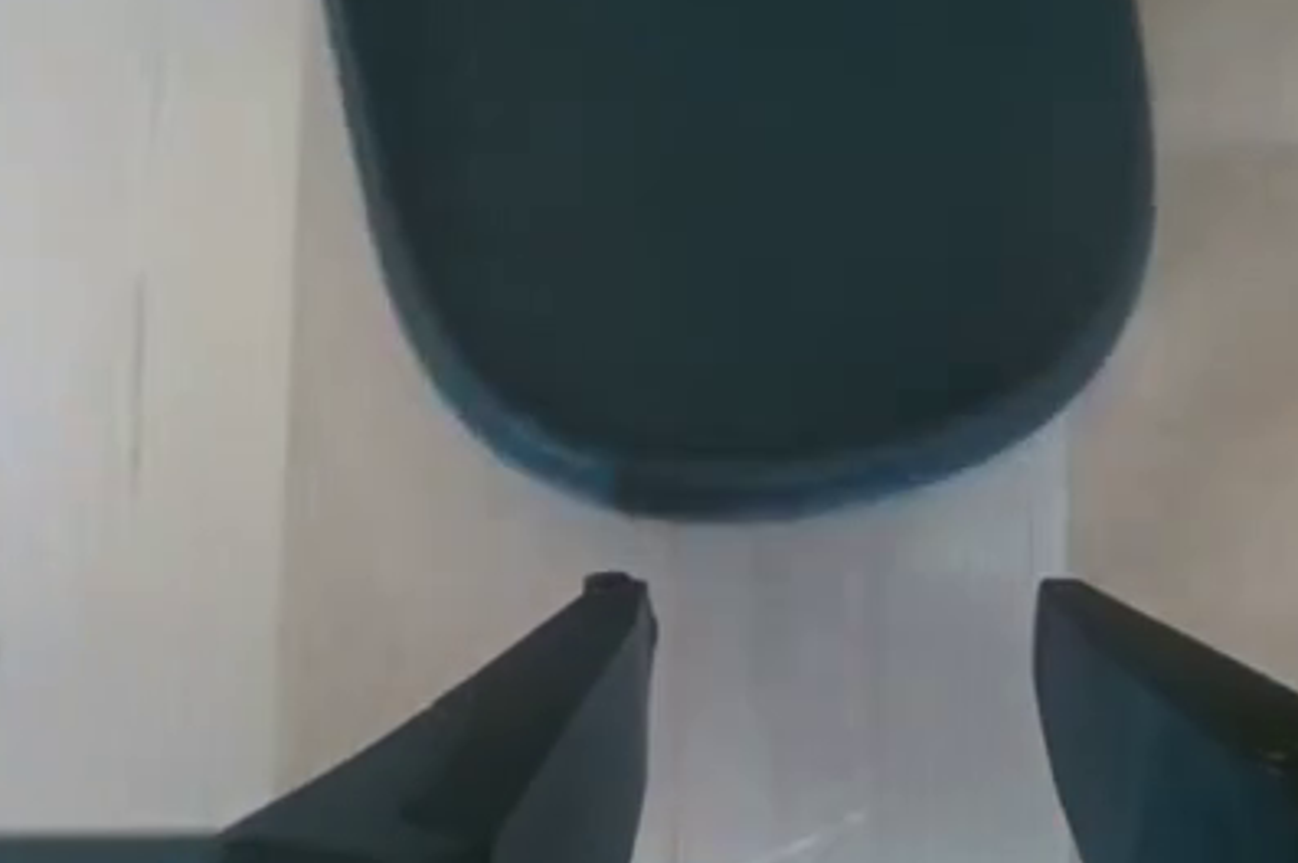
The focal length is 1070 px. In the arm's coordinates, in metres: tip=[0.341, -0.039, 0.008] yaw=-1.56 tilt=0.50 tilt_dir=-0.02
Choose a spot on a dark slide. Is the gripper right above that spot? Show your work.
Dark slide: at (750, 125)
Where the gripper would land: (819, 657)
Error right in the picture: about -0.008 m
Error up in the picture: about 0.063 m
Picture right, in the arm's axes = (cos(yaw), sin(yaw)) = (cos(-1.56), sin(-1.56)) = (0.011, -1.000)
Picture up, in the arm's axes = (-sin(yaw), cos(yaw)) = (1.000, 0.011)
Move = error right * picture right + error up * picture up = -0.008 * (0.011, -1.000) + 0.063 * (1.000, 0.011) = (0.063, 0.009) m
New position = tip + move = (0.341, -0.039) + (0.063, 0.009) = (0.404, -0.030) m
Distance to move = sqrt(0.063^2 + 0.009^2) = 0.064 m
Lined up (within 0.02 m)? 0.064 >= 0.02, so no
